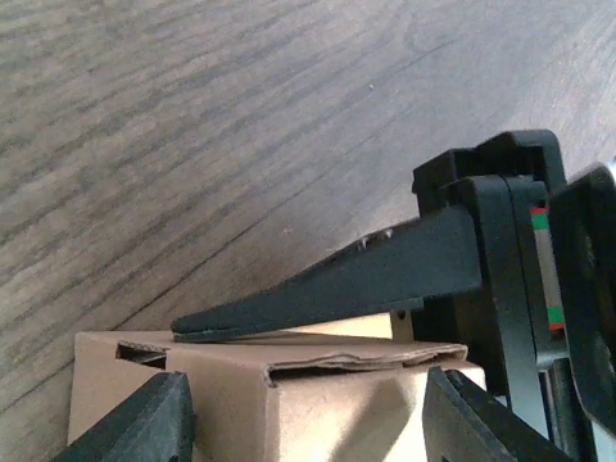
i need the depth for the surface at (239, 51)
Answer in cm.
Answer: It's about 20.0 cm away.
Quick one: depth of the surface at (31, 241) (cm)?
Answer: Roughly 15.0 cm.
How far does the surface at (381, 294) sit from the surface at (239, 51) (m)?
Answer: I get 0.128 m.
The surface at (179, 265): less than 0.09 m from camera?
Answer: No.
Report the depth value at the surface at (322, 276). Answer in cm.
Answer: It's 12.1 cm away.
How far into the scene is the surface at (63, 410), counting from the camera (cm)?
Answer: I'd say 15.6 cm.
